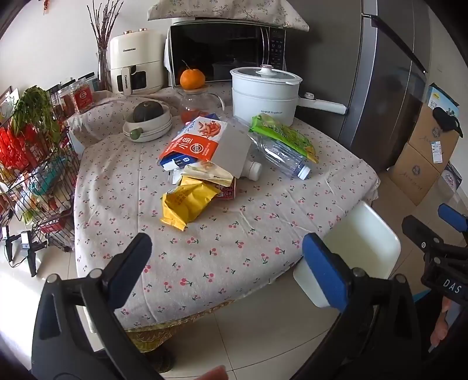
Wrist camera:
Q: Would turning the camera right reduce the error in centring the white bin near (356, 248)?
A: yes
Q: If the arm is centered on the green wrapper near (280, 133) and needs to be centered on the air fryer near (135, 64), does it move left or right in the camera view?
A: left
